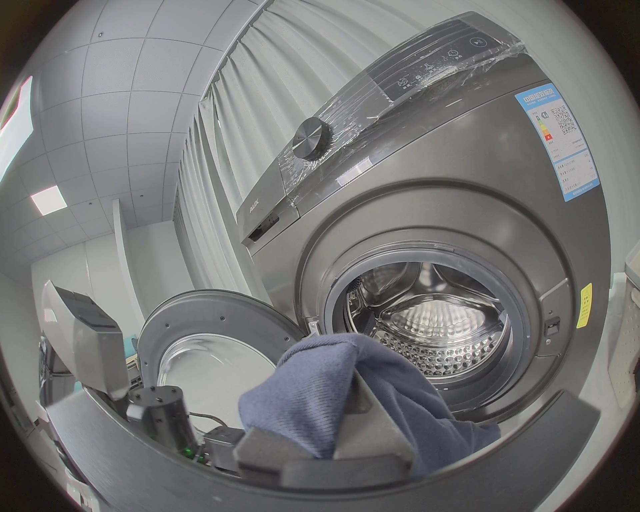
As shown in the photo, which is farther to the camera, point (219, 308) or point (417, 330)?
point (417, 330)

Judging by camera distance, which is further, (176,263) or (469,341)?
(176,263)

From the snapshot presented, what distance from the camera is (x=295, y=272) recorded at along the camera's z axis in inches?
12.46

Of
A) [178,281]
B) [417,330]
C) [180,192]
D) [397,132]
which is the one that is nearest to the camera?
[397,132]

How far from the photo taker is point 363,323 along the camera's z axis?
519mm

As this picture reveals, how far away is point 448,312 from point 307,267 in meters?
0.438

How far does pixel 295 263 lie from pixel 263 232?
100mm

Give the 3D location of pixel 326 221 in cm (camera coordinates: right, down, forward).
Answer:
(0.8, -4.8, 24.2)

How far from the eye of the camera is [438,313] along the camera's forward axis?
0.440 m

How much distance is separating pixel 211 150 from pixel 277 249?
1634 millimetres

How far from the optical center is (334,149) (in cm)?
19.0

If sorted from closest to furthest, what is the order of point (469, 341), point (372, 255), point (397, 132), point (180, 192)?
point (397, 132), point (372, 255), point (469, 341), point (180, 192)

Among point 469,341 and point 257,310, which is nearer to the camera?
point 257,310

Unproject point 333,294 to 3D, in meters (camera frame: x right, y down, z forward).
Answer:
(0.021, 0.064, 0.276)

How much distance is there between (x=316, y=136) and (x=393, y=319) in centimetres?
57.2

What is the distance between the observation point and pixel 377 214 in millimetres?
200

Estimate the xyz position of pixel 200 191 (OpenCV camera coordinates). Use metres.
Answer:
(-1.255, -0.669, 1.520)

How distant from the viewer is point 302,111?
2.547 ft

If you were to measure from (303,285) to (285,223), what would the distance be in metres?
0.119

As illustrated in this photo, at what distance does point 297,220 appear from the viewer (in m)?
0.271

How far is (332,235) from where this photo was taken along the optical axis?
252 millimetres

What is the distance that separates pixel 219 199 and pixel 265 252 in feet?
4.305

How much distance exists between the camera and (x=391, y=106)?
135 millimetres
